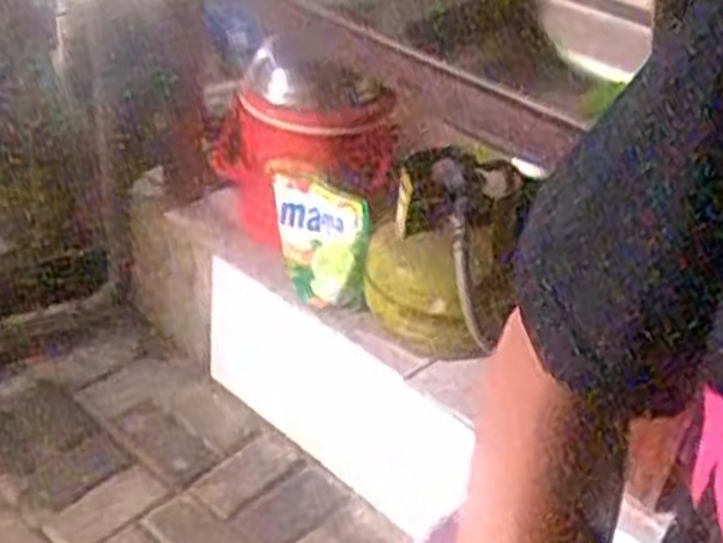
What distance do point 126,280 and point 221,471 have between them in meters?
0.432

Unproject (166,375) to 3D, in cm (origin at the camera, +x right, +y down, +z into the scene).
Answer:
(-37.0, 19.6, 196.8)

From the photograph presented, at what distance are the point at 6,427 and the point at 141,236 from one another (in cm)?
42.9

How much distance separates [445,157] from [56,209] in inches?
35.00

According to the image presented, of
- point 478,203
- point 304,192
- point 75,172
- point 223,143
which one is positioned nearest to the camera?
point 478,203

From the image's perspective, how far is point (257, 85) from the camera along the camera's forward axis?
177.8 cm

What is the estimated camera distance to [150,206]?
1929 mm

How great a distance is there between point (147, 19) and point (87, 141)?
0.435 m

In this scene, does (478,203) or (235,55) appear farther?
(235,55)

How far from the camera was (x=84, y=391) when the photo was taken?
196.4 centimetres

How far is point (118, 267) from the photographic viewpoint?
6.718 feet

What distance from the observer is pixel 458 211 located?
1.620 m

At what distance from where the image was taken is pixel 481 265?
151.7 cm

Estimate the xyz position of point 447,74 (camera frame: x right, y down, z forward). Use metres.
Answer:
(0.134, -0.310, 1.635)

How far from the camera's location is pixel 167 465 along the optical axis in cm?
186.4

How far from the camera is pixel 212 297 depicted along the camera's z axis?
1.951 meters

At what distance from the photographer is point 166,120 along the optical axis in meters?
2.184

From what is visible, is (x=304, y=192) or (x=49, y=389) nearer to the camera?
(x=304, y=192)

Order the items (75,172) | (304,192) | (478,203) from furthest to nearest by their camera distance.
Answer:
1. (75,172)
2. (304,192)
3. (478,203)

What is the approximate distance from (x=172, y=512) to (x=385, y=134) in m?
0.737

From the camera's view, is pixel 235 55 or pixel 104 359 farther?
pixel 235 55

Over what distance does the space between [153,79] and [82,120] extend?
8.20 inches

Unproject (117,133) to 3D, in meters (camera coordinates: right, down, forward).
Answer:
(-0.530, -0.300, 2.237)
